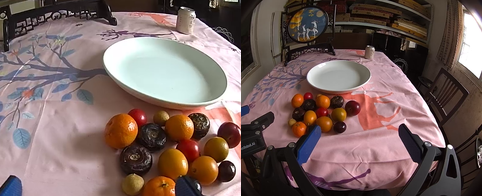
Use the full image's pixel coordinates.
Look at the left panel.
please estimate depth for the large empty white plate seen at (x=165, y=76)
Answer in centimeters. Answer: 37.3 cm
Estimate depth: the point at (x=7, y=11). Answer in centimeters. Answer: 48.1 cm
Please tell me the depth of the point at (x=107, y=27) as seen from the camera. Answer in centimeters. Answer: 59.8 cm
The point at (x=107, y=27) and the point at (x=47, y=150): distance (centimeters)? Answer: 48.0 cm
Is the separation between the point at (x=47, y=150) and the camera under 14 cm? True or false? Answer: False
